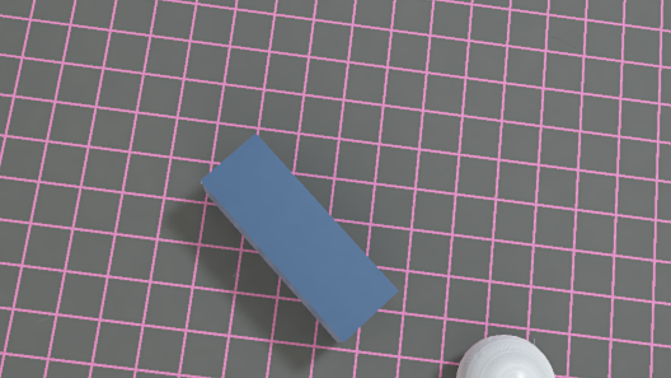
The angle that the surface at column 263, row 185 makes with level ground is 0 deg.
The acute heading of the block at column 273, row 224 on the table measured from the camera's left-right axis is 48 deg.
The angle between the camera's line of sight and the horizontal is 79 deg.
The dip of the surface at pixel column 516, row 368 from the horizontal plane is 21 deg.
